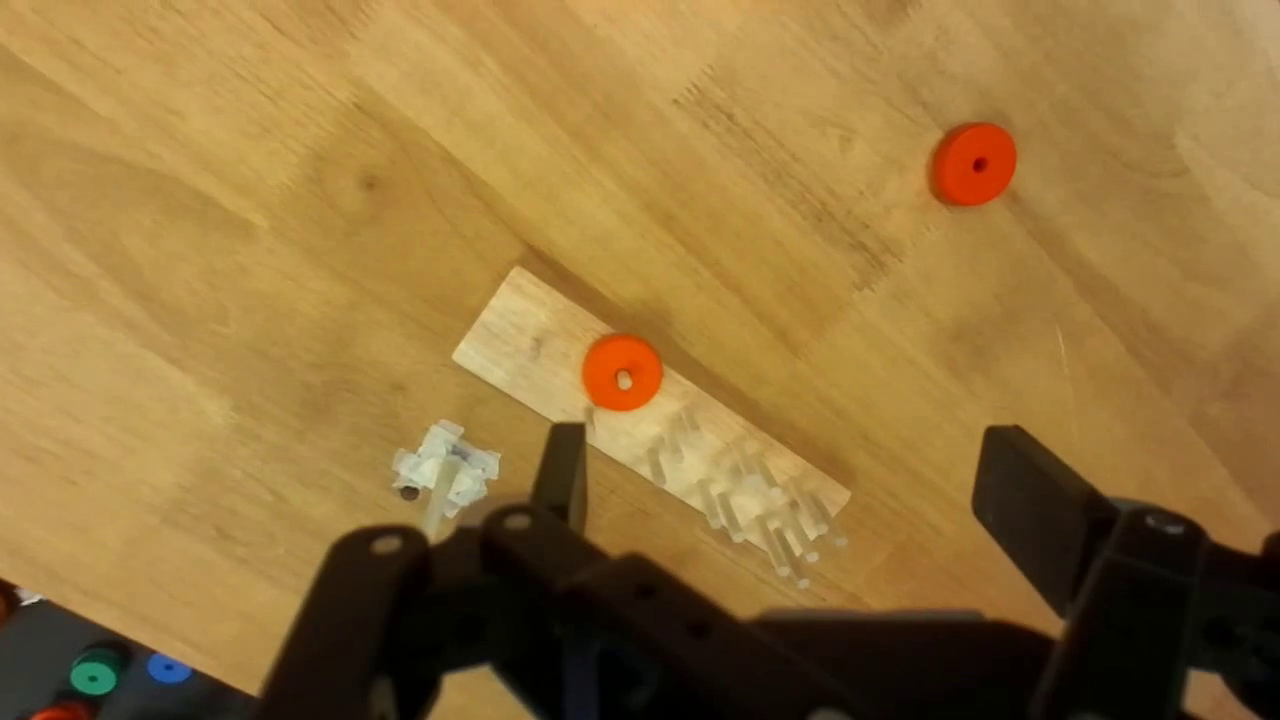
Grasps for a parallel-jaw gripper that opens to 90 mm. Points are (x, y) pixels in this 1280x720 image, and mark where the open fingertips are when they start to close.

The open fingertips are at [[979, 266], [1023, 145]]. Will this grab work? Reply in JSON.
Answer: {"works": false, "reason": "slips"}

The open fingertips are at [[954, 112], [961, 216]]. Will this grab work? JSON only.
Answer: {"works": true}

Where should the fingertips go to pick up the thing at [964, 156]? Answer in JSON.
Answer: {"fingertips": [[947, 226], [990, 98]]}

